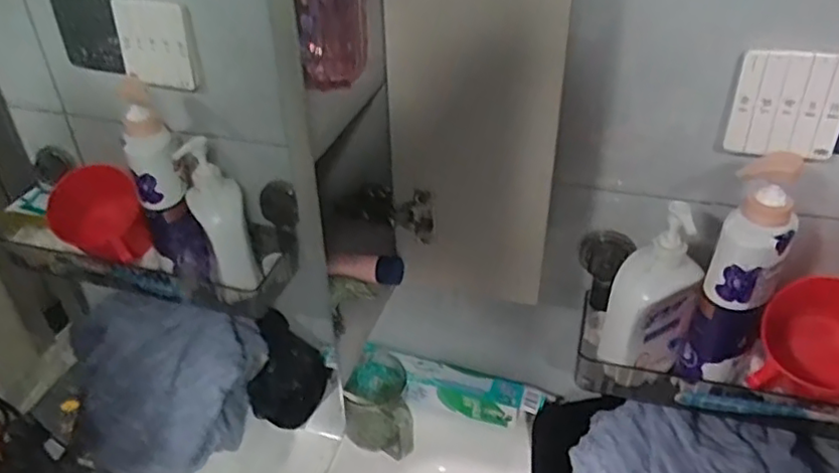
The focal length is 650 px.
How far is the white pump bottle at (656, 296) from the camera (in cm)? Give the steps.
Opposite edges: (684, 201), (629, 366)
Real size: about 16.1 cm
Apparent size = sqrt((684 - 629)^2 + (366 - 201)^2) = 174 px
Depth = focal length * real size / apparent size = 650 * 16.1 / 174 = 60.1 cm
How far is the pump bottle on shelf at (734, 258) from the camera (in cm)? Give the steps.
Opposite edges: (785, 152), (707, 380)
Real size: about 20.9 cm
Apparent size = sqrt((785 - 707)^2 + (380 - 152)^2) = 241 px
Depth = focal length * real size / apparent size = 650 * 20.9 / 241 = 56.4 cm
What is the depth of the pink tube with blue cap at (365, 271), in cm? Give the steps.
Opposite edges: (327, 268), (404, 271)
Real size: about 7.8 cm
Apparent size = sqrt((404 - 327)^2 + (271 - 268)^2) = 77 px
Depth = focal length * real size / apparent size = 650 * 7.8 / 77 = 65.8 cm
